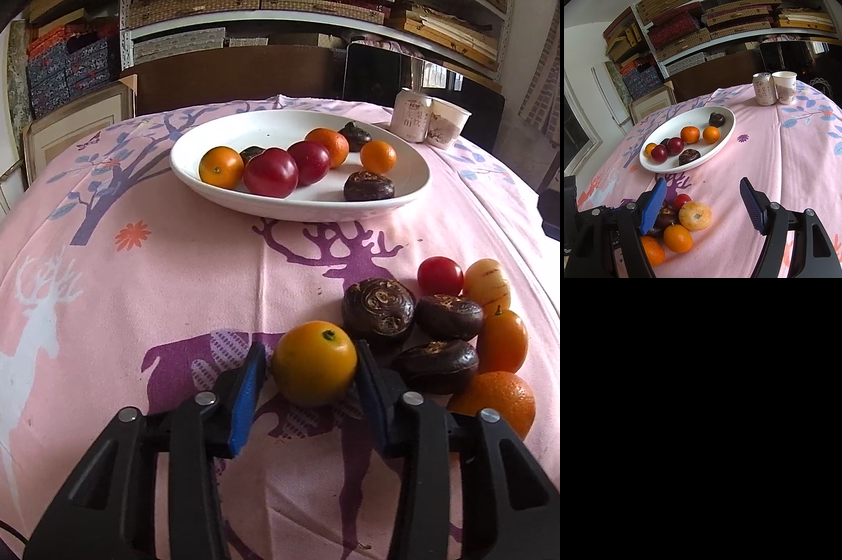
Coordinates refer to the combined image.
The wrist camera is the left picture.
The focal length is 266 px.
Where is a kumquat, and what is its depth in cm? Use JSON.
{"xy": [502, 342], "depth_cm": 11.2}
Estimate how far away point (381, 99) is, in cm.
90.9
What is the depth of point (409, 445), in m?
0.062
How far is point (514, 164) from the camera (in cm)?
106.6
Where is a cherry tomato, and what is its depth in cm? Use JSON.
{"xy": [439, 275], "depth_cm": 15.1}
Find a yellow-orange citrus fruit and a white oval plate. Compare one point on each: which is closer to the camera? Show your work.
Yellow-orange citrus fruit: at (314, 366), depth ≈ 9.9 cm
White oval plate: at (311, 211), depth ≈ 15.9 cm
Depths: 9.9 < 15.9
Closer to the camera: yellow-orange citrus fruit
